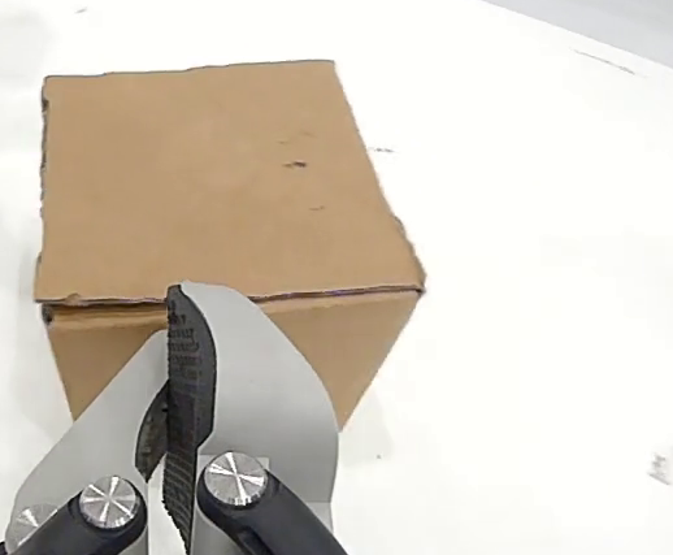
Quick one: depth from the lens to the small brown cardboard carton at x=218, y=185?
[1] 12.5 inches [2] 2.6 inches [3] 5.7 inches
[3] 5.7 inches
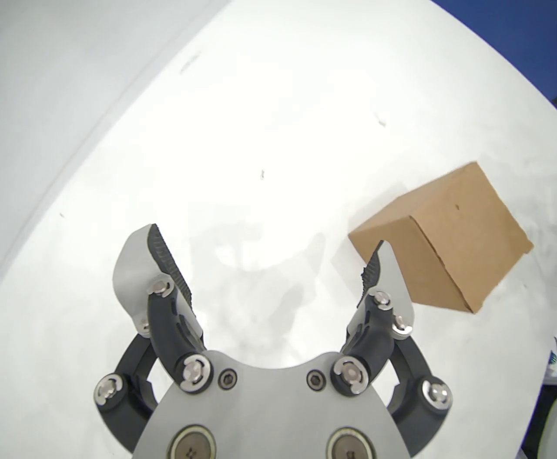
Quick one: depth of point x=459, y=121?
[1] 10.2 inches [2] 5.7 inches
[1] 10.2 inches
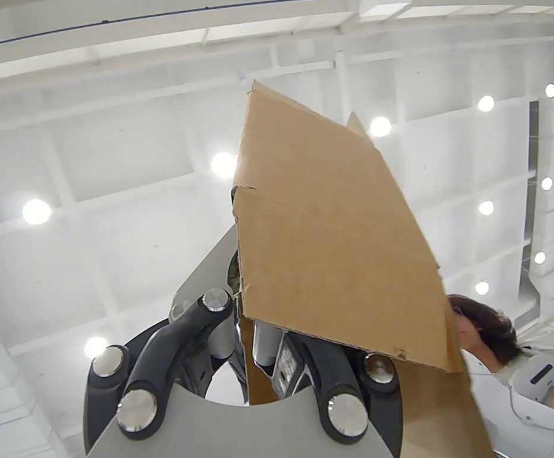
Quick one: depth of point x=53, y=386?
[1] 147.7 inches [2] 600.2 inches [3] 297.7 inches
[1] 147.7 inches
